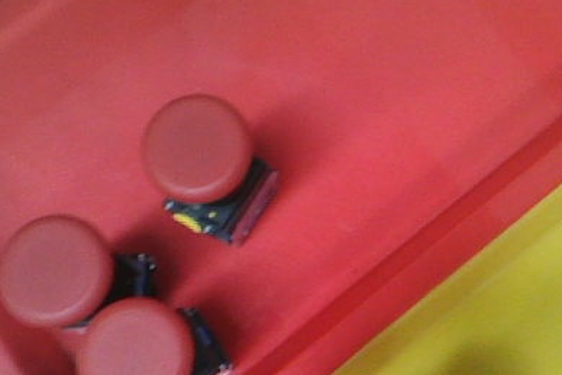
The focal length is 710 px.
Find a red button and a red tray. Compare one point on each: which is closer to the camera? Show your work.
Red button: pixel (199, 139), depth ≈ 23.9 cm
Red tray: pixel (420, 91), depth ≈ 32.1 cm
Depths: 23.9 < 32.1
Closer: red button
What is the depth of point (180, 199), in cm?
23.9
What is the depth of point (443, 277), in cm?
27.8
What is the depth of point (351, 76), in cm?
32.3
